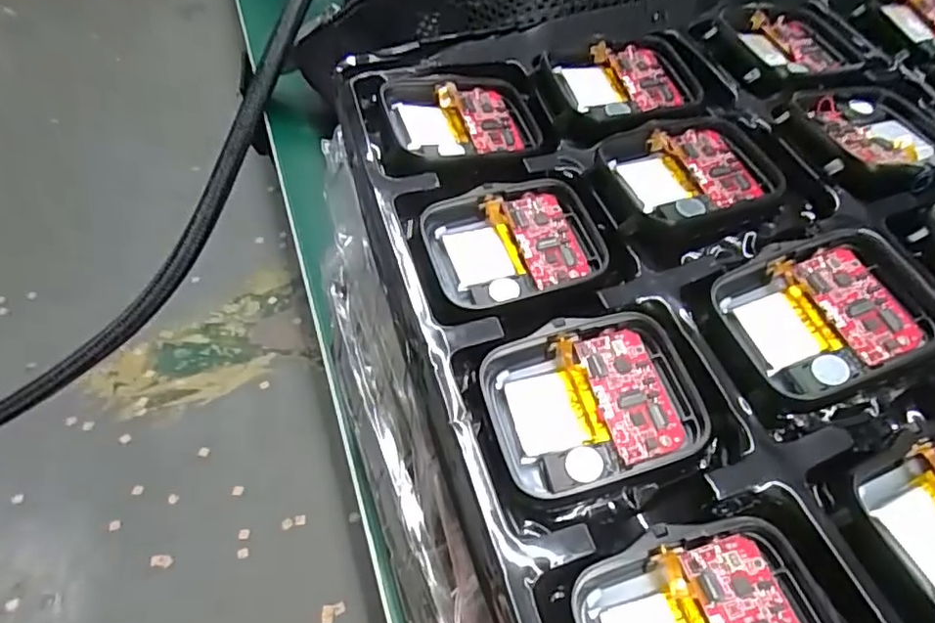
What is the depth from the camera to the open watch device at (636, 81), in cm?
18.6
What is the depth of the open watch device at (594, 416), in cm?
13.0
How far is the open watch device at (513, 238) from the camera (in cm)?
15.8
